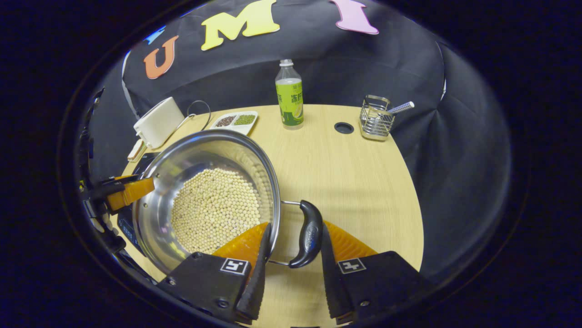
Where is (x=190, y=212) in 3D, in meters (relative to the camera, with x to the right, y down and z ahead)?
(-0.180, 0.089, 0.199)

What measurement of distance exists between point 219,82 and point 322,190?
0.661 meters

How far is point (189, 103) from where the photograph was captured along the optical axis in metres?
0.561

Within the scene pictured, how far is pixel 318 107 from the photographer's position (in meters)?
0.479

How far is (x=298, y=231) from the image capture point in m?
0.224

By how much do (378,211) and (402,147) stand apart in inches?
28.64

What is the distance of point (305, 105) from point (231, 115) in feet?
0.899

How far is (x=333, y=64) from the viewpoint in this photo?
0.416 m

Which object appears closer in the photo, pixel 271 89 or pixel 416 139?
pixel 271 89

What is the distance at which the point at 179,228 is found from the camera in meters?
0.180

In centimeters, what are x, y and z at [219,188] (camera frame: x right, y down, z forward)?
(-12.4, 4.1, 22.2)

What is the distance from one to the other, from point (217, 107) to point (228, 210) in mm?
646

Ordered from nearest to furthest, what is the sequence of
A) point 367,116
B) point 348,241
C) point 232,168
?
1. point 348,241
2. point 232,168
3. point 367,116

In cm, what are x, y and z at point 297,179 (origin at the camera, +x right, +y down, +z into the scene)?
(0.9, 2.6, 29.3)

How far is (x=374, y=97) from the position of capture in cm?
33.6

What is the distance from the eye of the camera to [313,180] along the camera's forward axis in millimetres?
288

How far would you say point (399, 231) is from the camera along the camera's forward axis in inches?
7.61

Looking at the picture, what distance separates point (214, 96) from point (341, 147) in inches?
24.90

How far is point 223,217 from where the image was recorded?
0.637 feet

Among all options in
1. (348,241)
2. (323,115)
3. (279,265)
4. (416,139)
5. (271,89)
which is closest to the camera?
(348,241)

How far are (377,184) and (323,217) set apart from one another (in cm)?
13.9

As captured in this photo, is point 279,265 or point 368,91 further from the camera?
point 368,91

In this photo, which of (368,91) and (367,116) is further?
(368,91)
